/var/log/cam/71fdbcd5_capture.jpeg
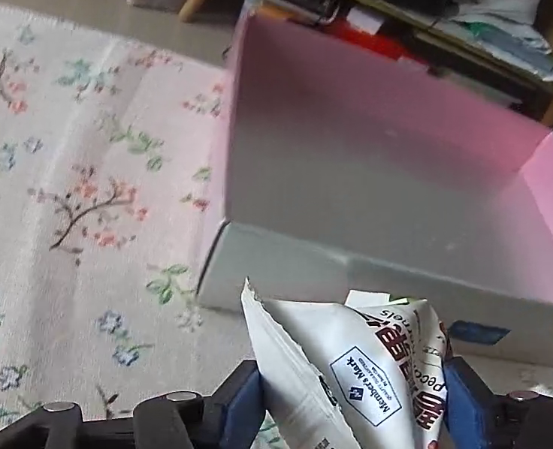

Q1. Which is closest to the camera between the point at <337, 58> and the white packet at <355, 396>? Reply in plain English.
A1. It's the white packet at <355, 396>.

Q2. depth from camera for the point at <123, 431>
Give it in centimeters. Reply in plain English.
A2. Depth: 9.7 cm.

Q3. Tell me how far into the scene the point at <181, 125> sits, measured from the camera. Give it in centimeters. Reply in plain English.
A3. The point at <181, 125> sits about 30.7 cm away.

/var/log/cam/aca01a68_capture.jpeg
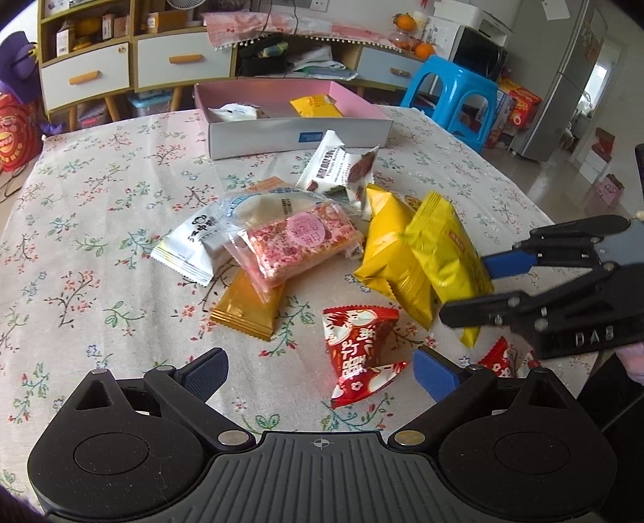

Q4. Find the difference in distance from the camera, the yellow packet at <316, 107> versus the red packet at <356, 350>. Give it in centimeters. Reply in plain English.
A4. About 19.9 cm further away.

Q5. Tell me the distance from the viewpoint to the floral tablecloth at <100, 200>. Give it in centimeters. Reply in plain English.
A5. The floral tablecloth at <100, 200> sits about 24.3 cm away.

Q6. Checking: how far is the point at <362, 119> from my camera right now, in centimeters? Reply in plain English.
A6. Depth: 35.2 cm.

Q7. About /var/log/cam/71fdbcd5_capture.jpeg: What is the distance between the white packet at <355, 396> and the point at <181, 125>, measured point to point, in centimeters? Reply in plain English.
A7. It's about 21.6 cm.

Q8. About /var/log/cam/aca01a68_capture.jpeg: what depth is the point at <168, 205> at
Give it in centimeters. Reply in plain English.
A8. Approximately 25.6 cm.

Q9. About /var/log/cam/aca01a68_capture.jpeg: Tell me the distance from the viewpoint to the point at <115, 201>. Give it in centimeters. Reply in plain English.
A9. It's 24.7 cm away.

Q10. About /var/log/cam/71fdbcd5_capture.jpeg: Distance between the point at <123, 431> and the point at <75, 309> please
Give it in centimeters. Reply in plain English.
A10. It comes to 11.9 cm.

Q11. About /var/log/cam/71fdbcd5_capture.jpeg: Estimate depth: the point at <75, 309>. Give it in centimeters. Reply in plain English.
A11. Approximately 20.5 cm.

